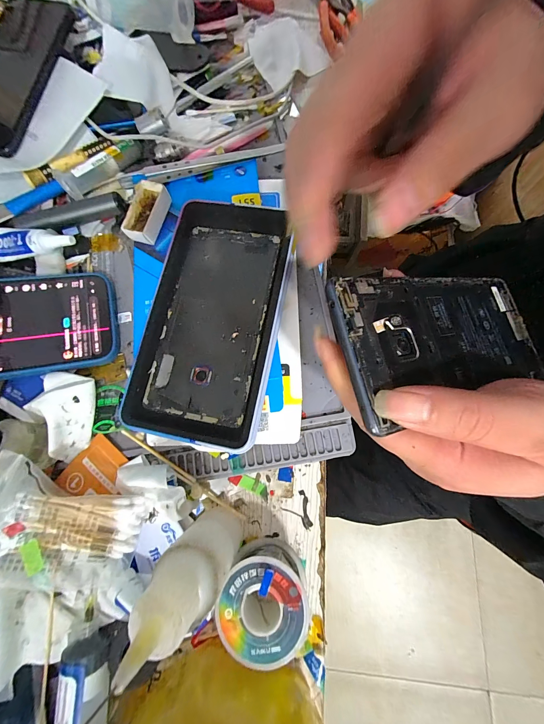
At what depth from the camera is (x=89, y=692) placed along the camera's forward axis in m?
0.155

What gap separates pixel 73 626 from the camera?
0.571 feet

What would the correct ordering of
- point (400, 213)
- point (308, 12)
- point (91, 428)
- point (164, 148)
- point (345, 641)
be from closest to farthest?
point (400, 213), point (91, 428), point (164, 148), point (308, 12), point (345, 641)

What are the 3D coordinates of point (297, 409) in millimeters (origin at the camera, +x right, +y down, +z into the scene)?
(19, 36, 201)

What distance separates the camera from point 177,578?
0.403 ft

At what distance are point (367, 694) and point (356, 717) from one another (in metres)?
0.060

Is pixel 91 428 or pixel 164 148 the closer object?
pixel 91 428

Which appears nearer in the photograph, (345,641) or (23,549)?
(23,549)

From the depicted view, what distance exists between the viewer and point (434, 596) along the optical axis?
31.86 inches

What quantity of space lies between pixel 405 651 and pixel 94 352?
3.658 ft

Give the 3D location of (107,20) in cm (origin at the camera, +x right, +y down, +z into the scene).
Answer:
(-16.2, -33.6, 26.5)

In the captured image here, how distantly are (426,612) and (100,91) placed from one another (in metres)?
1.275

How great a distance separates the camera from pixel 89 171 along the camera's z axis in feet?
0.801

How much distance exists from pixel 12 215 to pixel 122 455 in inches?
9.24

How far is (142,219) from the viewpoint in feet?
0.761

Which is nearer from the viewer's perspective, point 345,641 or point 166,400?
point 166,400

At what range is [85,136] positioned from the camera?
0.853 ft

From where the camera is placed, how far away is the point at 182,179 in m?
0.247

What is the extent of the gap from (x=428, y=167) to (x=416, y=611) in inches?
44.24

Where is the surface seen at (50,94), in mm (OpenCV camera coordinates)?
(-203, -246, 248)

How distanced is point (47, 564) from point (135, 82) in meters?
0.404

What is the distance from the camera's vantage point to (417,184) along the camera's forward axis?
103mm

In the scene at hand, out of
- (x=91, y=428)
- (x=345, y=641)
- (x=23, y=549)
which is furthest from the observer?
(x=345, y=641)
